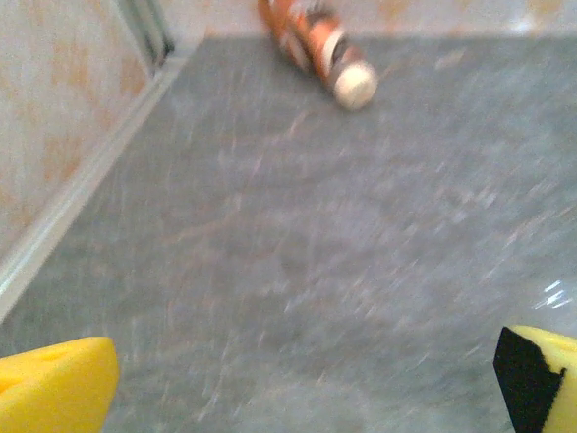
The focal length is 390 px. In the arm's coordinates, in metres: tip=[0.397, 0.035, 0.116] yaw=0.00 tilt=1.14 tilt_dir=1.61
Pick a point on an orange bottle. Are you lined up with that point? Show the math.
Orange bottle: at (308, 30)
Where the gripper would land, going straight down: (330, 432)
Error right in the image ≈ -0.002 m
Error up in the image ≈ 0.302 m
Image right, in the arm's axes = (cos(yaw), sin(yaw)) = (cos(0.00), sin(0.00)) = (1.000, 0.000)
Image up, in the arm's axes = (-sin(yaw), cos(yaw)) = (0.000, 1.000)
Move = error right × image right + error up × image up = -0.002 × (1.000, 0.000) + 0.302 × (0.000, 1.000) = (-0.002, 0.302) m
Goal = tip + move = (0.397, 0.035) + (-0.002, 0.302) = (0.395, 0.337) m
Length of the move = √((-0.002)² + 0.302²) = 0.302 m
Lined up (within 0.02 m)? 0.302 ≥ 0.02, so no
